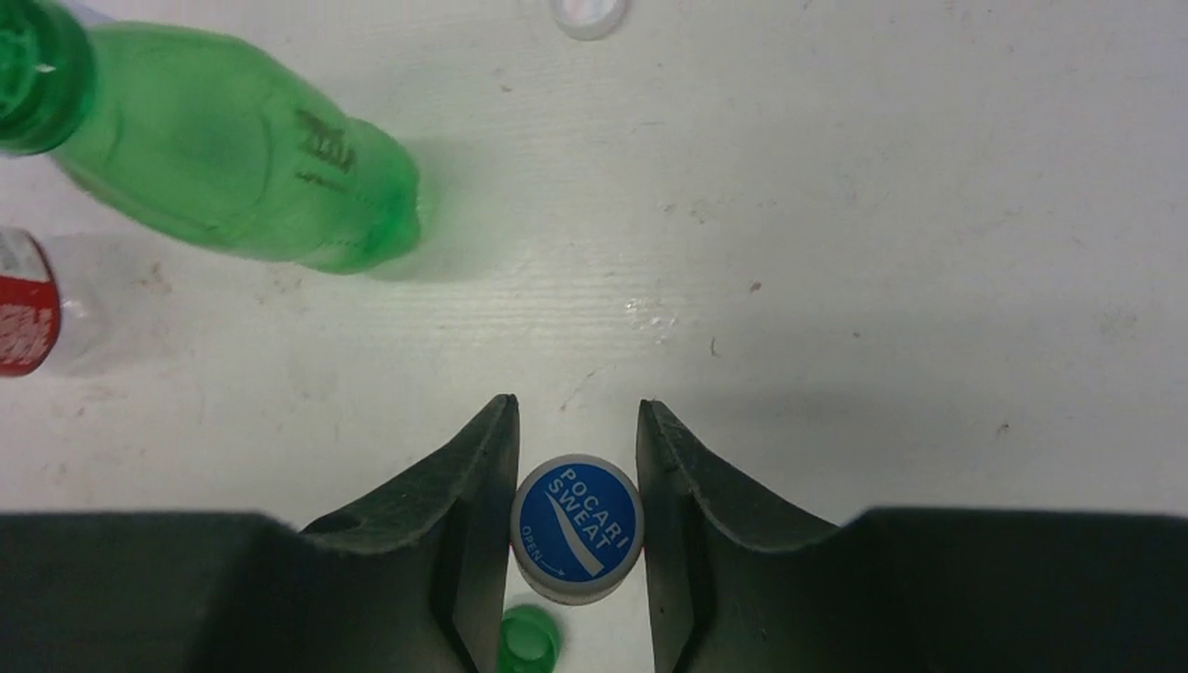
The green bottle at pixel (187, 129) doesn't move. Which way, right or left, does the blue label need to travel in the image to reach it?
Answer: left
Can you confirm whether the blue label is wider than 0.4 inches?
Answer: yes
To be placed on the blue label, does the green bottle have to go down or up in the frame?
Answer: down
